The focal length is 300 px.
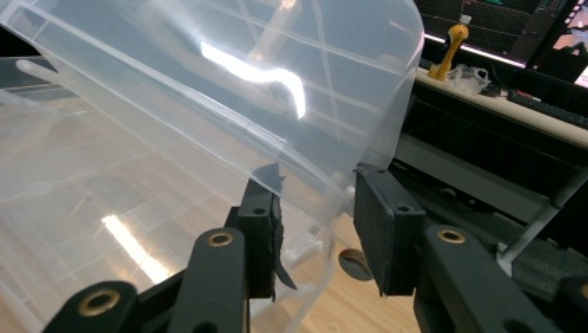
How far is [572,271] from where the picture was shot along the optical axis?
5.181 ft

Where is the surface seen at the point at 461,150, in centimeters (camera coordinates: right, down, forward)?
(92.1, -8.7, 164.9)

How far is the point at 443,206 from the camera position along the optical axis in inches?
70.45

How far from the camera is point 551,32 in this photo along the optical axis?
3.734ft

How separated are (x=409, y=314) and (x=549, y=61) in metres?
1.354

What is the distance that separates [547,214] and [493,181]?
0.244 meters

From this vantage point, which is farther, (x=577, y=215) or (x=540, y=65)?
(x=577, y=215)

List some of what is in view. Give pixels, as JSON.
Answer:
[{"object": "lid", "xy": [229, 89]}]

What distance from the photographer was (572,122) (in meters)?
1.048

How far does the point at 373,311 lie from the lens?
1.059 feet

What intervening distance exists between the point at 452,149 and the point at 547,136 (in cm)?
83.0

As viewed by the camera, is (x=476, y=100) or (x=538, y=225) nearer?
(x=476, y=100)

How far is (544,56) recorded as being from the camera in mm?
1177

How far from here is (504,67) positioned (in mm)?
1238

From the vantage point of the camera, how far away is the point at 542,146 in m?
0.869

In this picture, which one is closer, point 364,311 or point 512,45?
point 364,311

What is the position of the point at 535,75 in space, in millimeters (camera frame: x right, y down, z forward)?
(985, -369, 1215)

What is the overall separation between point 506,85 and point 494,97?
21.8cm
